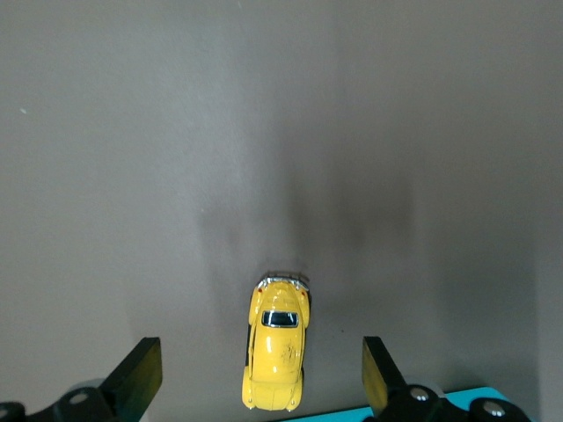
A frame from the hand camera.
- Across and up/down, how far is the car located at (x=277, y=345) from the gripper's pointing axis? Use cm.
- 0.6 cm right, 3.0 cm down.
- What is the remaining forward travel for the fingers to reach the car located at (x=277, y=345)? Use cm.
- ~5.9 cm.
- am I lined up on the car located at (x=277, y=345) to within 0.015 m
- Nope.
